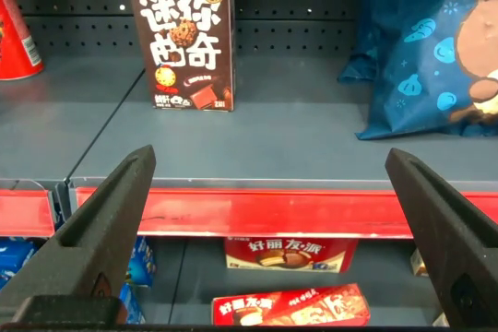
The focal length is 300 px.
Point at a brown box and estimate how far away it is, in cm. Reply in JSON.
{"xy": [188, 51], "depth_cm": 30.5}
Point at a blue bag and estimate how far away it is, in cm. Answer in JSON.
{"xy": [456, 68], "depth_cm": 25.0}
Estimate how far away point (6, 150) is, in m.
0.284
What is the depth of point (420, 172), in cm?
10.7
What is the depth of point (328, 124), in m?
0.319
